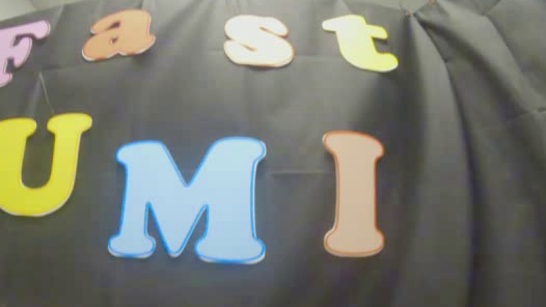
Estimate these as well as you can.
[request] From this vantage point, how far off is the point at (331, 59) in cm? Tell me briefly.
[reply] About 93.5 cm.
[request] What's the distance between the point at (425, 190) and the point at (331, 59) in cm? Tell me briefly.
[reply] About 46.2 cm apart.
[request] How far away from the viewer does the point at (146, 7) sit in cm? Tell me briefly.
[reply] Maybe 99.2 cm.
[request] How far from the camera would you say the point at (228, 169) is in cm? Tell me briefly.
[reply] It's 73.5 cm away.
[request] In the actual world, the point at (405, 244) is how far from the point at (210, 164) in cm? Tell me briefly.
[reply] About 49.8 cm, straight-line.
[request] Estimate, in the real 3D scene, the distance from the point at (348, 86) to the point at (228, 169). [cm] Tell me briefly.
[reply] Around 43.3 cm.
